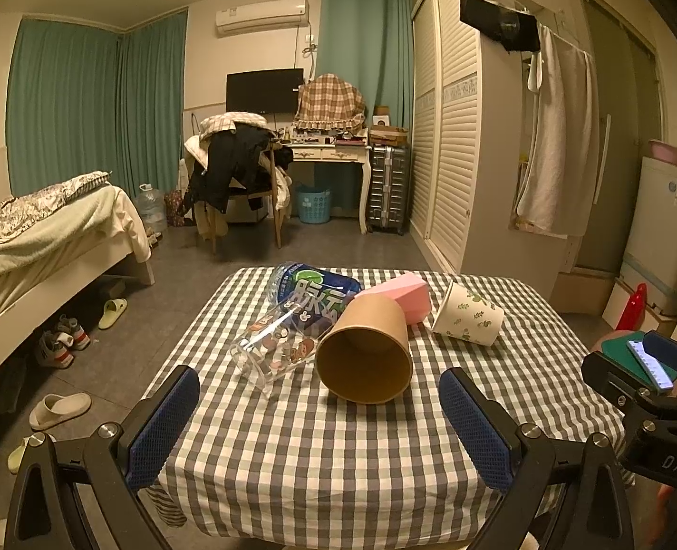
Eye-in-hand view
Work out how far the checked tablecloth @ [329, 459] is from the camera's viewpoint. 20.1 centimetres
Between the wardrobe @ [449, 126] and the white leaf-print cup @ [467, 314], how far is it? 159.7 centimetres
Does the wardrobe @ [449, 126] lie farther from the camera than the brown paper cup @ [365, 354]? (yes/no) Yes
